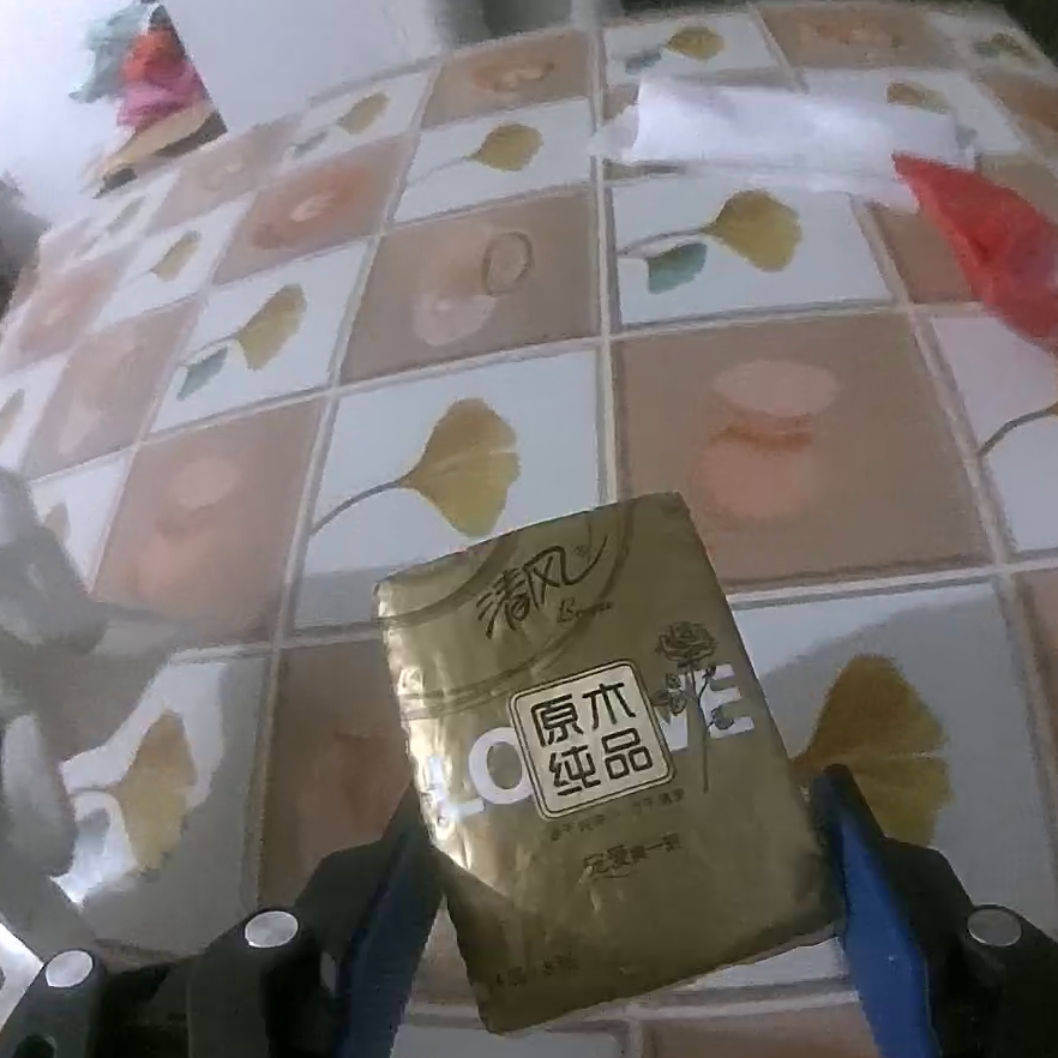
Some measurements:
From this vantage point, how far off is the red plastic wrapper?
20.6 centimeters
What's the z-distance of the gold tissue pack from the camera?
10.5 centimeters
In this image, is the gold tissue pack narrower than 12 centimeters? (Y/N)
Y
Let me check the distance from the red plastic wrapper at (1023, 266) to the gold tissue pack at (609, 798).
22.0 centimeters
